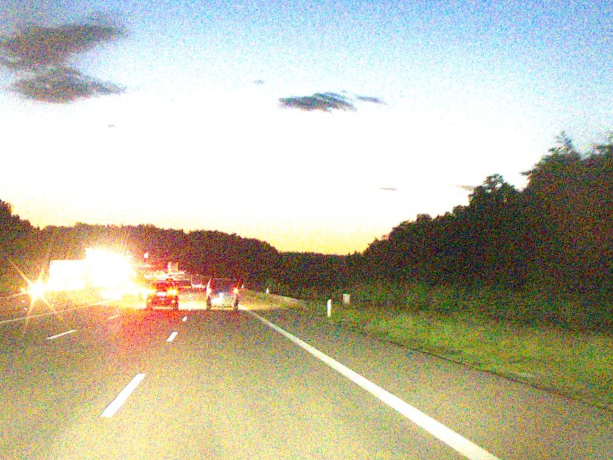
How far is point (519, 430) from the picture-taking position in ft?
40.4

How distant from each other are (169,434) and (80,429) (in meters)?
1.08

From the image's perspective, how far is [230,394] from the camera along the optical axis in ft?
51.2

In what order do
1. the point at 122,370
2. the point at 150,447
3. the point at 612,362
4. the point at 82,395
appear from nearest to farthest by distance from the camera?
the point at 150,447
the point at 82,395
the point at 122,370
the point at 612,362

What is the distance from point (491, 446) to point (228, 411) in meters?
3.85

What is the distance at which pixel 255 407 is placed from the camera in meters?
14.1

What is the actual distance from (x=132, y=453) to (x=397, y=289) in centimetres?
7028

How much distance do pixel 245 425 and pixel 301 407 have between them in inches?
81.6

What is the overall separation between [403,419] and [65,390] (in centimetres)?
548

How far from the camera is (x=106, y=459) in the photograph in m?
9.52

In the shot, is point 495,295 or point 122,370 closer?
point 122,370

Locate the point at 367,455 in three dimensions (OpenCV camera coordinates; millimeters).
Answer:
(582, 2063, 10105)

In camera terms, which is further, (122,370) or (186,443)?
(122,370)

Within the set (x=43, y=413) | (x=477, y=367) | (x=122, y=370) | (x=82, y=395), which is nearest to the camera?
(x=43, y=413)

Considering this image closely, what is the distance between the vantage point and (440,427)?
12.3 meters

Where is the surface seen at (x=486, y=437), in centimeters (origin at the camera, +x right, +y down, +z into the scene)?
(197, 217, 1159)

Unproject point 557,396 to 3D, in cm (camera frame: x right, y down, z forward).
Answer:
(389, 248, 1658)

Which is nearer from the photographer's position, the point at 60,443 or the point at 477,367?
the point at 60,443

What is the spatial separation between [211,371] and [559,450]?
10354 millimetres

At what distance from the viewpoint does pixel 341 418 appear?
12972 millimetres

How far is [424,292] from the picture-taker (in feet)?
219

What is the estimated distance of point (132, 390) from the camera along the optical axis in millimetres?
16045

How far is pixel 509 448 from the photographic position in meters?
10.7
